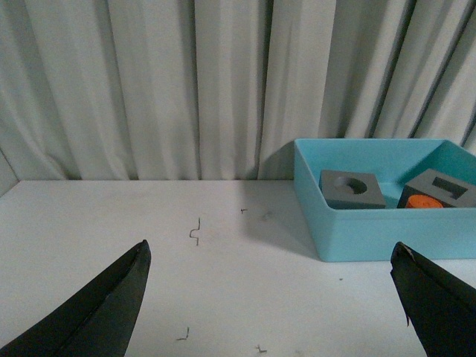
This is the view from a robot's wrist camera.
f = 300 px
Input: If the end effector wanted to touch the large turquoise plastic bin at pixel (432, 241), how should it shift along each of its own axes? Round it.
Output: right by 27 cm; down by 21 cm; forward by 25 cm
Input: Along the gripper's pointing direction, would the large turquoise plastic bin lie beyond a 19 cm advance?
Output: yep
